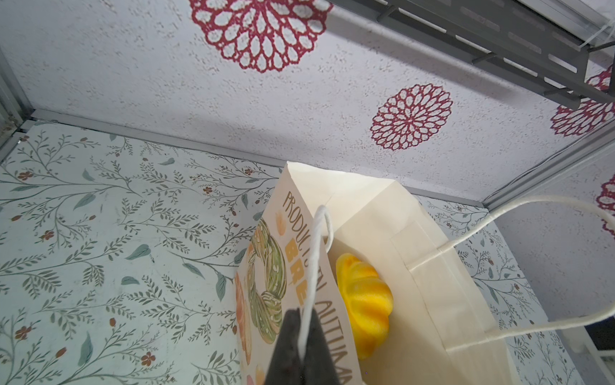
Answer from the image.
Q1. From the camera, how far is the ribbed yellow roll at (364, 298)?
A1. It's 230 millimeters away.

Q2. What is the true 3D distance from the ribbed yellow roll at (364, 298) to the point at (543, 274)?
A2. Best guess: 744 millimeters.

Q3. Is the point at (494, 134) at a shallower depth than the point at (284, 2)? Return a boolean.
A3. false

